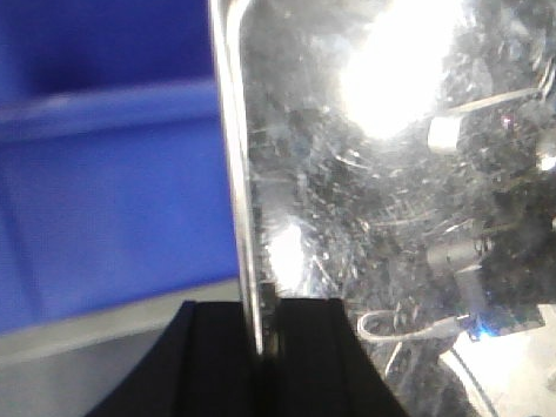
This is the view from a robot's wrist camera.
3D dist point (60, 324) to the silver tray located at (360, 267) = 0.324 m.
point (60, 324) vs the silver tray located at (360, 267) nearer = The silver tray located at (360, 267).
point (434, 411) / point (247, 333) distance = 0.086 m.
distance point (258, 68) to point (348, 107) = 0.025 m.
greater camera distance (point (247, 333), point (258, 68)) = Point (258, 68).
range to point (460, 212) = 0.158 m.
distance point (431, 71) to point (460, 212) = 0.038 m.
